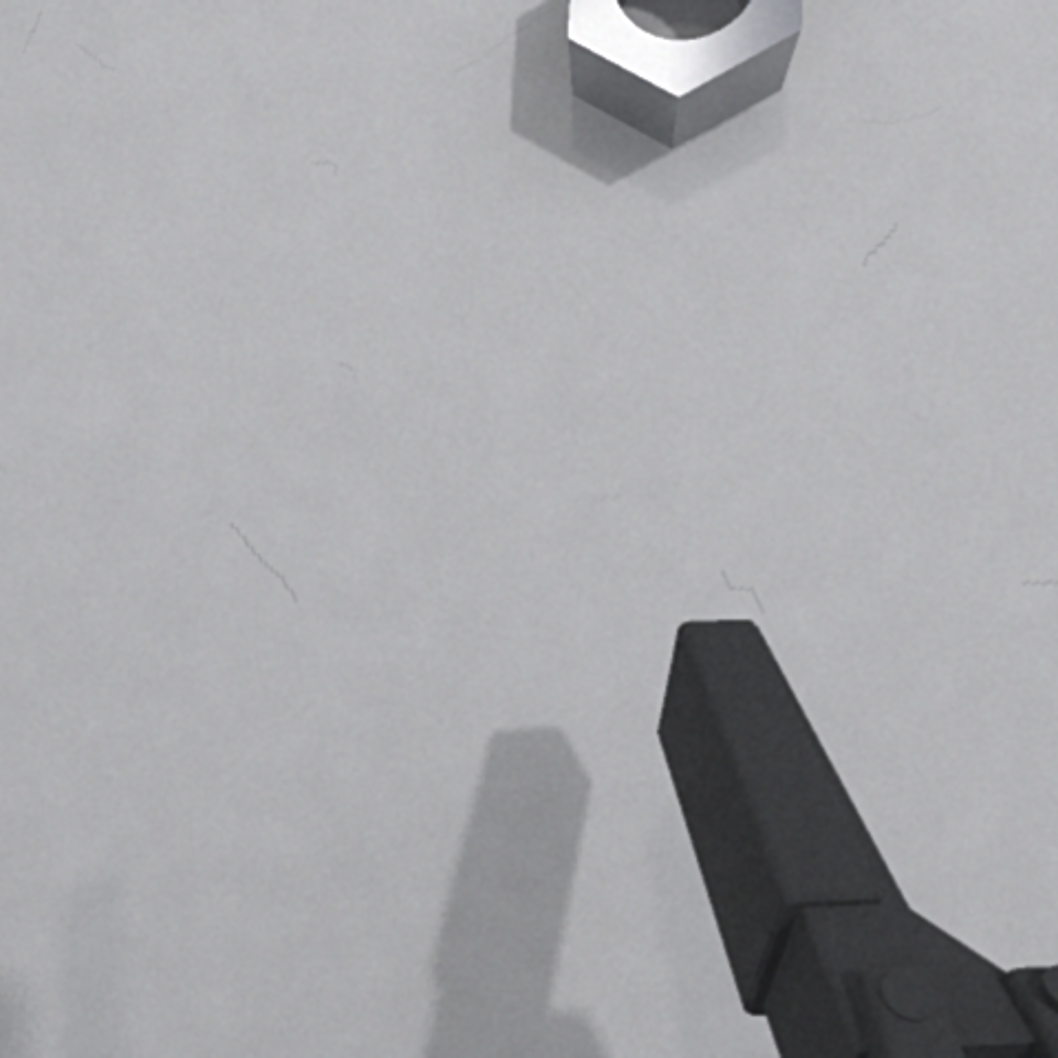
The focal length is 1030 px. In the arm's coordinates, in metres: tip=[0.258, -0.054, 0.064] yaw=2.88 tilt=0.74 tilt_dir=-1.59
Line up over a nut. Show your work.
Nut: pixel (675, 73)
Going straight down, the gripper lands at: (393, 670)
Offset right in the picture ≈ 0.056 m
Offset up in the picture ≈ 0.100 m
Picture right, in the arm's axes = (cos(yaw), sin(yaw)) = (cos(2.88), sin(2.88)) = (-0.966, 0.259)
Picture up, in the arm's axes = (-sin(yaw), cos(yaw)) = (-0.259, -0.966)
Move = offset right · picture right + offset up · picture up = 0.056 · (-0.966, 0.259) + 0.100 · (-0.259, -0.966) = (-0.080, -0.082) m
Target = tip + move = (0.258, -0.054) + (-0.080, -0.082) = (0.178, -0.136) m
Length of the move = √((-0.080)² + (-0.082)²) = 0.115 m
Lined up before moving (within 0.02 m)? 0.115 ≥ 0.02, so no
